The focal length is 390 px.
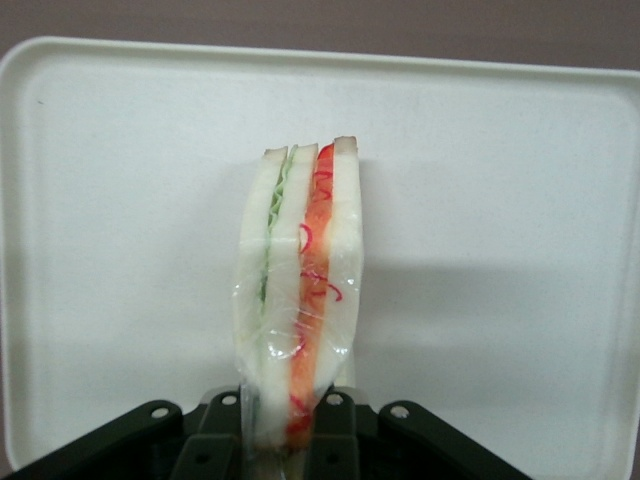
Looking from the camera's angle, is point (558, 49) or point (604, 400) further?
point (604, 400)

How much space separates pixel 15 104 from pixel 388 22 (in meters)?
0.215

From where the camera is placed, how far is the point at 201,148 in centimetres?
22.3

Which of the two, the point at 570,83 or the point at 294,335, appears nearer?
the point at 294,335

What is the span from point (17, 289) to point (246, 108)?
0.173 m

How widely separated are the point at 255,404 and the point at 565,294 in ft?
0.664

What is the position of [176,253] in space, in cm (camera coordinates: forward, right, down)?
(23.0, -8.7, 0.5)

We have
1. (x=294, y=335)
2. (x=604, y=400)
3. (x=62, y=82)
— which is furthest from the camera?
(x=604, y=400)

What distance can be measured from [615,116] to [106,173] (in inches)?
11.68

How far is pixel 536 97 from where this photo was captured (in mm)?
221

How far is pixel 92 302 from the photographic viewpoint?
0.763 ft

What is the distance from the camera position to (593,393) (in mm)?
240

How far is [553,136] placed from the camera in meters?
0.224

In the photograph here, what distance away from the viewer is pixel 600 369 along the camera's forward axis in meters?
0.238

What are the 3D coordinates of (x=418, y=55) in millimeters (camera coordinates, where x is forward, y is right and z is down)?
(220, 55, -108)

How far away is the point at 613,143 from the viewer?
22.4 centimetres

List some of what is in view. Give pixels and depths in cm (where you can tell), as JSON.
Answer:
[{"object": "sandwich", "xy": [301, 290], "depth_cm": 12.8}, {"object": "cream tray", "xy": [521, 200]}]

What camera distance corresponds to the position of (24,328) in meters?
0.233
